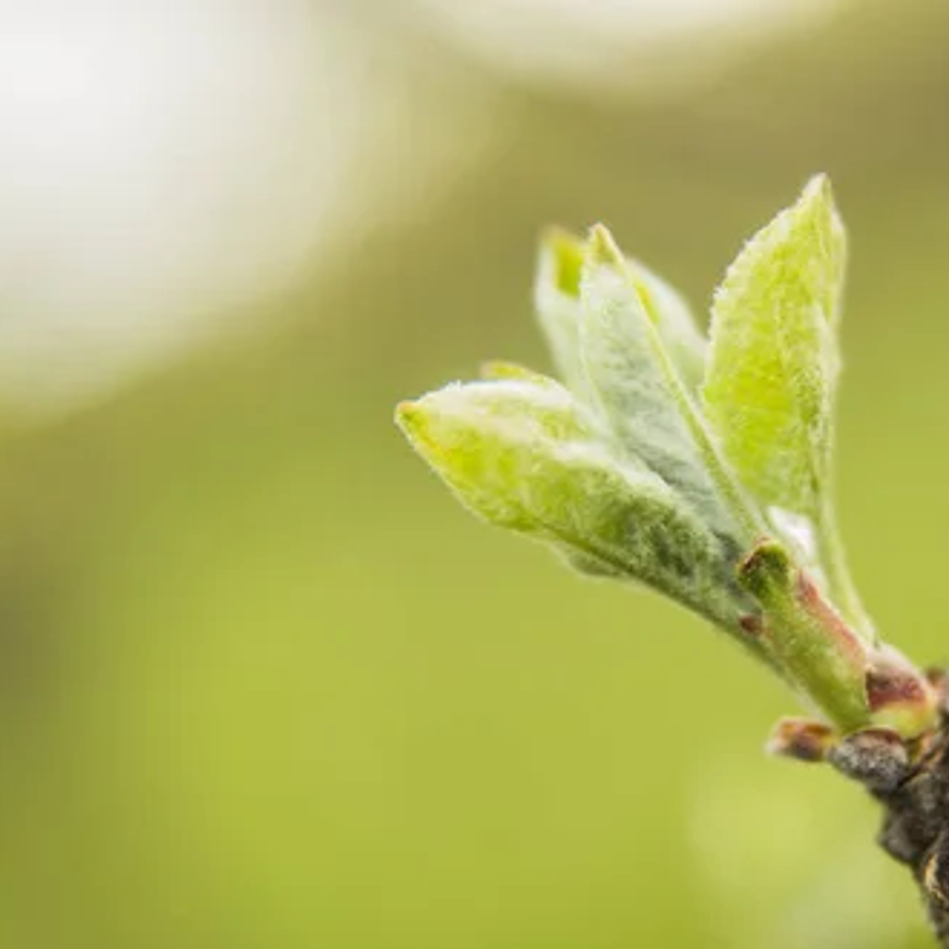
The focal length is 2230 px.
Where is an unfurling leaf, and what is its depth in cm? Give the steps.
Location: (783, 381)
Edge pixels: (777, 219), (864, 628)
Size in pixels = sqrt((864 - 777)^2 + (628 - 219)^2) = 418 px
Real size: about 1.6 cm
Depth = focal length * real size / size in pixels = 2230 * 1.6 / 418 = 8.5 cm
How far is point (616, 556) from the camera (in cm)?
8.5
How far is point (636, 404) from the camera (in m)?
0.09
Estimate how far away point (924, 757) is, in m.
0.09
